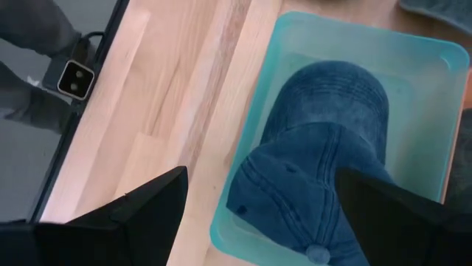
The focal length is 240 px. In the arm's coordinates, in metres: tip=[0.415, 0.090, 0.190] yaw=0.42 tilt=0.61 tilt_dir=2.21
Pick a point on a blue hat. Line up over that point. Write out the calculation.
Blue hat: pixel (325, 134)
Going straight down, the gripper lands at: (267, 183)
Error right in the image ≈ 0.057 m
Error up in the image ≈ 0.048 m
Image right, in the arm's axes = (cos(yaw), sin(yaw)) = (cos(0.42), sin(0.42)) = (0.913, 0.408)
Image up, in the arm's axes = (-sin(yaw), cos(yaw)) = (-0.408, 0.913)
Move = error right × image right + error up × image up = 0.057 × (0.913, 0.408) + 0.048 × (-0.408, 0.913) = (0.032, 0.067) m
New position = tip + move = (0.415, 0.090) + (0.032, 0.067) = (0.447, 0.157) m
Distance to move = √(0.032² + 0.067²) = 0.074 m
Lined up to begin with (within 0.02 m)? 0.074 ≥ 0.02, so no
